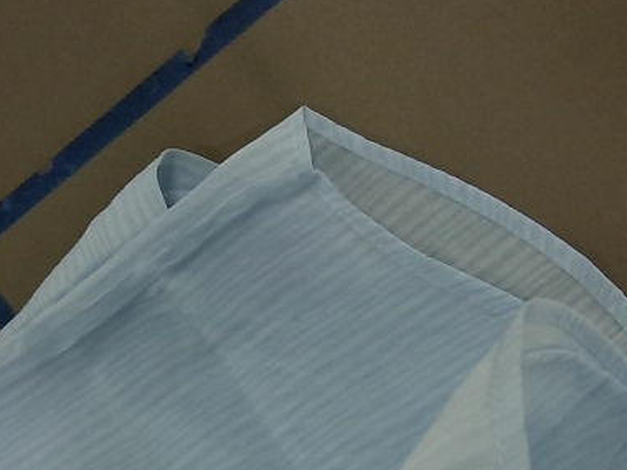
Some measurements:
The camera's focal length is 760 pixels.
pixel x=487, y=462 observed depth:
16.8 centimeters
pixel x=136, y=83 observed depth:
28.5 centimeters
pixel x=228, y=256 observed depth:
28.2 centimeters
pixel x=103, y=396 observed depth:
30.0 centimeters
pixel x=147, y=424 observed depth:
29.9 centimeters
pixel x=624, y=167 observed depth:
27.9 centimeters
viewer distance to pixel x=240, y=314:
28.7 centimeters
